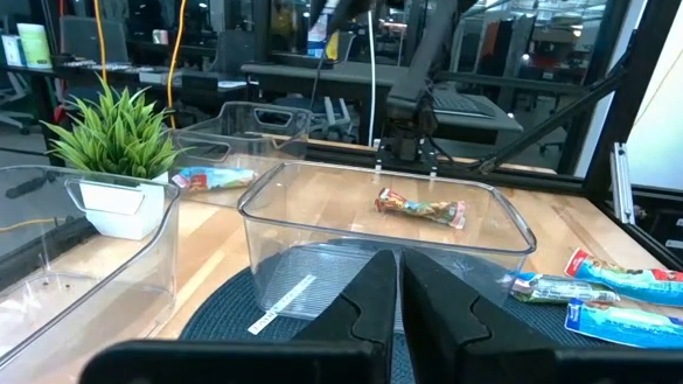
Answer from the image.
Q: Please tell me the depth of point <18, 106> as seen from the camera. Reply in plain English.
A: The estimated depth of point <18, 106> from the camera is 3743 millimetres.
Q: camera to point <567, 206> distance pls
Reply in plain English.
A: The image puts point <567, 206> at a depth of 662 millimetres.
Q: Which of point <187, 379> and point <439, 232> is the camera farther from? Reply in plain English.
A: Comparing point <187, 379> with point <439, 232>, the object at greater depth is point <439, 232>.
